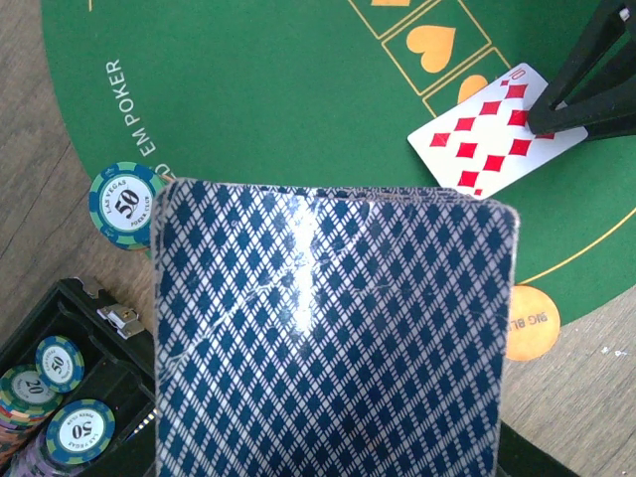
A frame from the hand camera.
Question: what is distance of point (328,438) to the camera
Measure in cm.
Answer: 6.2 cm

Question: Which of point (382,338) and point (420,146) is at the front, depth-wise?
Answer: Point (382,338)

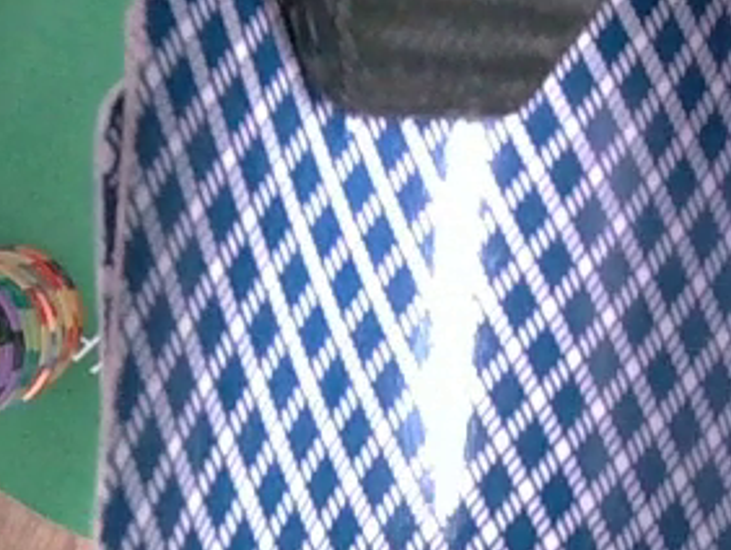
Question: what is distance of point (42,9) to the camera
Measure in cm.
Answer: 28.5 cm

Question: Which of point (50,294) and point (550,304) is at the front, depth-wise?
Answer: Point (550,304)

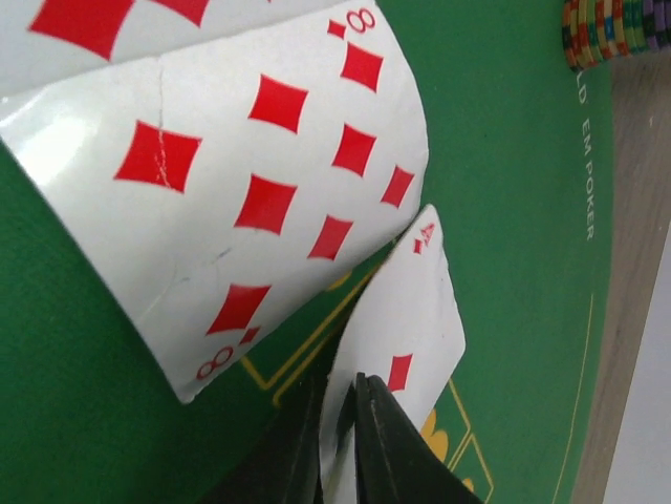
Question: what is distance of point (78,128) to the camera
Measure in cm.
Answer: 5.8 cm

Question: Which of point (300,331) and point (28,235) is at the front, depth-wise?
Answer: Point (28,235)

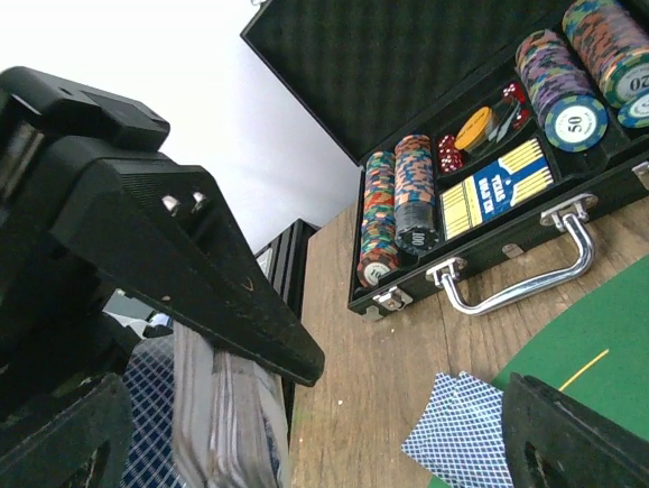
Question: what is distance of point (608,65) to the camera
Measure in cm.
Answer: 30.4 cm

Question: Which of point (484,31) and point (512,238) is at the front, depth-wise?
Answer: Point (512,238)

